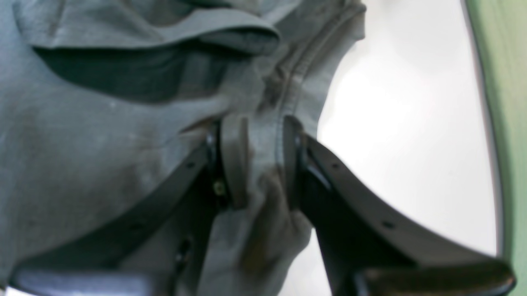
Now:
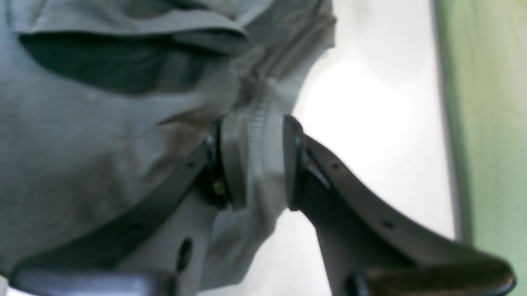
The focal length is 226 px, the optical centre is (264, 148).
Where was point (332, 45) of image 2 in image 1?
[362, 36]
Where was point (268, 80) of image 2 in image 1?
[294, 78]
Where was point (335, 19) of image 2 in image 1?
[364, 8]
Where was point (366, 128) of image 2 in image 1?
[401, 125]
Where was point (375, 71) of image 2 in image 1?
[408, 62]
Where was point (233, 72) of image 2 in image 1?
[256, 72]
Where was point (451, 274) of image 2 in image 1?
on the gripper
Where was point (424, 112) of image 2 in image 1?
[463, 105]
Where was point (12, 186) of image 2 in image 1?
[36, 205]
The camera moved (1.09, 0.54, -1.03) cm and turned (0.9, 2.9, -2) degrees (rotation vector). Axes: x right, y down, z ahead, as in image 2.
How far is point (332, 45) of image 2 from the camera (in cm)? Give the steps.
Same point in image 1: (362, 36)
Lens distortion: small
Without the rotation = (362, 36) rotated by (-0.9, -2.9, 2) degrees = (352, 46)
Parallax in x = 352 − 332 = 20 px
Pixels from centre = 352 − 264 = 88 px
Depth = (focal length × move right − pixels from centre × move ahead) / parallax = (226 × 1.09 − 88 × (-1.03)) / 20 = (246.34 − (-90.64)) / 20 = 336.98 / 20 = 16.8 cm
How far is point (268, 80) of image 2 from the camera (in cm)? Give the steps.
Same point in image 1: (294, 78)
Lens distortion: small
Without the rotation = (294, 78) rotated by (-0.9, -2.9, 2) degrees = (285, 83)
Parallax in x = 285 − 268 = 17 px
Pixels from centre = 285 − 264 = 21 px
Depth = (focal length × move right − pixels from centre × move ahead) / parallax = (226 × 1.09 − 21 × (-1.03)) / 17 = (246.34 − (-21.63)) / 17 = 267.97 / 17 = 15.8 cm
